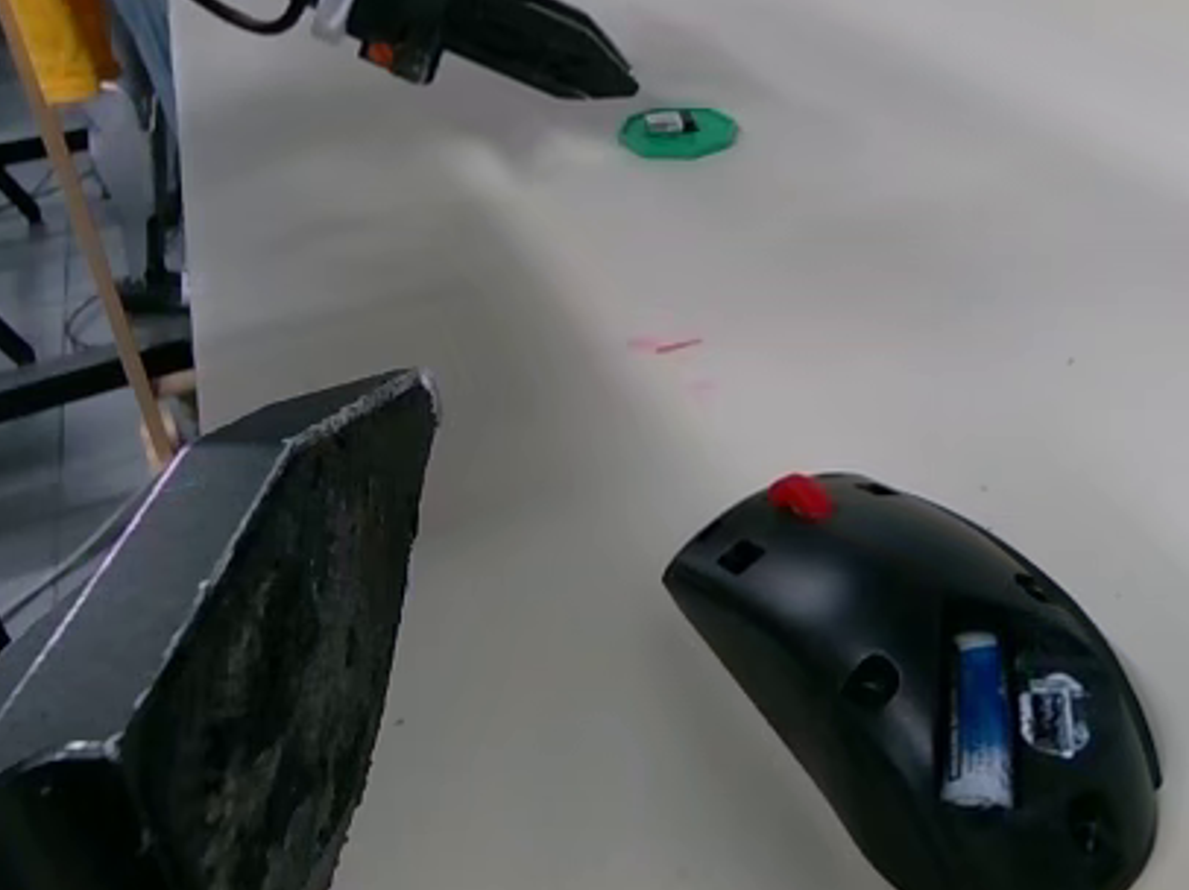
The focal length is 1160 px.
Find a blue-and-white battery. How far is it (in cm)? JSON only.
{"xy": [976, 712], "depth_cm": 19.5}
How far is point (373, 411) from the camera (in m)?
0.09
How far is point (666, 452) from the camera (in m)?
0.30
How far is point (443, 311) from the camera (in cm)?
36.3
